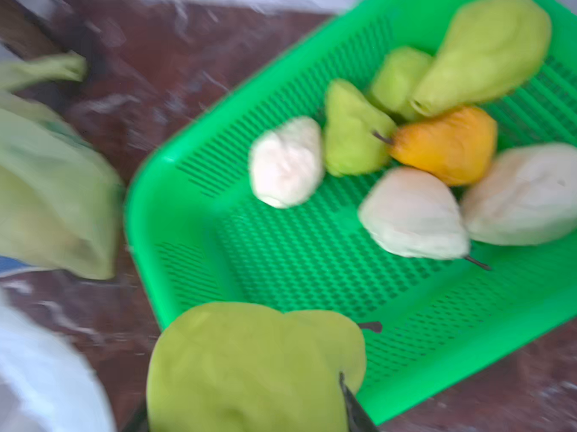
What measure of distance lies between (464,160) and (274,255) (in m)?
0.188

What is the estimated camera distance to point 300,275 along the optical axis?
31.2 cm

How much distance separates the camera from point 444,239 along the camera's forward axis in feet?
0.822

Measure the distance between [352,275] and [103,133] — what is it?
0.399m

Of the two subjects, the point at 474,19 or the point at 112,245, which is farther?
the point at 112,245

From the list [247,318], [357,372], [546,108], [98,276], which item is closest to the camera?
[247,318]

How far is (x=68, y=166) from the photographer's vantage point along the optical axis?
10.70 inches

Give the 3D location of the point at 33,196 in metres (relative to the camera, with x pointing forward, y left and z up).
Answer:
(0.271, 0.272, 0.020)

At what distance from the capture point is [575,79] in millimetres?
250

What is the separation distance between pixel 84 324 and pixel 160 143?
9.76 inches

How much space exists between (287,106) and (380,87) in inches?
3.53

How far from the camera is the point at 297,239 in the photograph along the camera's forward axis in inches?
12.72

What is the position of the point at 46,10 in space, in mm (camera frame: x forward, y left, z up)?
(496, 457, 363)

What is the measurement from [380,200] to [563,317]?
12.8 cm

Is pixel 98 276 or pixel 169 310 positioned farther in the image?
pixel 98 276

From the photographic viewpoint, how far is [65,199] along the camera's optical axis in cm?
27.1

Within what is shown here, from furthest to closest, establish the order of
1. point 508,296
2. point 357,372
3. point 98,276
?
point 98,276 → point 508,296 → point 357,372

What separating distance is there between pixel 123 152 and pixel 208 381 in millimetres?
412

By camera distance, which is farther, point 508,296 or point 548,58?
point 548,58

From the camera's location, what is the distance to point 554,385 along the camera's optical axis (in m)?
0.271

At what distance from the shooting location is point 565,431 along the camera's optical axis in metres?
0.263

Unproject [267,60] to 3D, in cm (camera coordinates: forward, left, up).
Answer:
(39.5, 3.2, 19.4)

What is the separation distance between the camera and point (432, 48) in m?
0.315
